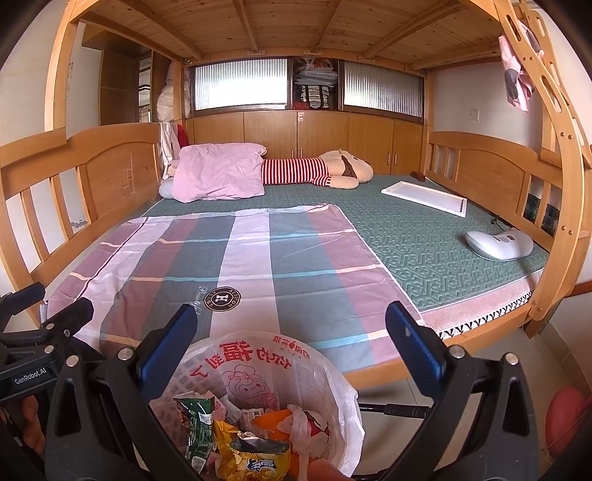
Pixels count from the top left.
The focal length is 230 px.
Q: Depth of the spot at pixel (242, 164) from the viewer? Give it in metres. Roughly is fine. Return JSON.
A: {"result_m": 1.15}
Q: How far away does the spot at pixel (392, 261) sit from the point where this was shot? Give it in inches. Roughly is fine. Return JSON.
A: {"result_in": 23}
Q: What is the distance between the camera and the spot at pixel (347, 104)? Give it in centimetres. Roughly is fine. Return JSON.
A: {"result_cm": 144}
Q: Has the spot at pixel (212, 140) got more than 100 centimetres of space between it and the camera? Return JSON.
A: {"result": true}
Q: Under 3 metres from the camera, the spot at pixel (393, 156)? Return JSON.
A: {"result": true}
